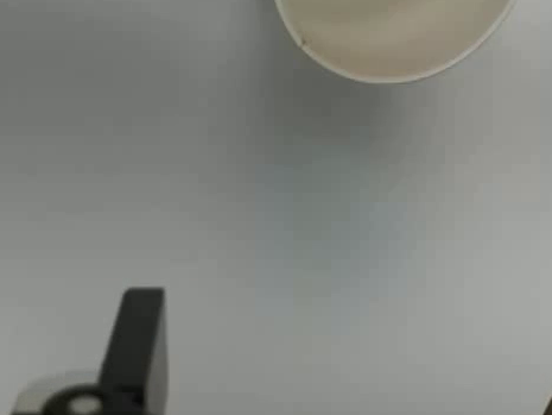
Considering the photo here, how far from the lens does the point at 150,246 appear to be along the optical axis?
0.46 metres

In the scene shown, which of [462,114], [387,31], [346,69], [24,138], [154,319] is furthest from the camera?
[462,114]

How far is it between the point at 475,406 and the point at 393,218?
14.2 centimetres

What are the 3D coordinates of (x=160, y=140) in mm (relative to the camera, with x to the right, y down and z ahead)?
(-58, -33, 436)

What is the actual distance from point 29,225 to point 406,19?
0.719ft

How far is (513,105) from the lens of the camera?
18.22 inches

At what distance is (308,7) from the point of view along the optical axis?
0.39 meters

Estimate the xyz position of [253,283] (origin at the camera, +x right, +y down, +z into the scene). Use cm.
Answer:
(-1.3, 4.2, 47.8)

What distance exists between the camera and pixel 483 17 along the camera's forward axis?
1.007ft

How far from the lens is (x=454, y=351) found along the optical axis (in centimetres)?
51.8

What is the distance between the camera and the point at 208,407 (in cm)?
50.4

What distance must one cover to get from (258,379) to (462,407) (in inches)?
5.12

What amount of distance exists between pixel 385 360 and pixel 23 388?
20.8 centimetres

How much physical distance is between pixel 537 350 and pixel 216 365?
194 mm

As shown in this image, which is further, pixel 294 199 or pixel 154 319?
pixel 294 199

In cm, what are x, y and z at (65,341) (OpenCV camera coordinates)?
(-11.5, 7.4, 47.2)

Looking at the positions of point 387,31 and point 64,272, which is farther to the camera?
point 64,272

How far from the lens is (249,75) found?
1.414ft

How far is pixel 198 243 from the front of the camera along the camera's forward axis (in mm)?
463

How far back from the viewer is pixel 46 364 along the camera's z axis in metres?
0.48

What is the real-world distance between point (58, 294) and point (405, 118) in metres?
0.20

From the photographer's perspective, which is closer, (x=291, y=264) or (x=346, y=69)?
(x=346, y=69)

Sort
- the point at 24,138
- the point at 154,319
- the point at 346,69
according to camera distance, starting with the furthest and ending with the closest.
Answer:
1. the point at 24,138
2. the point at 346,69
3. the point at 154,319
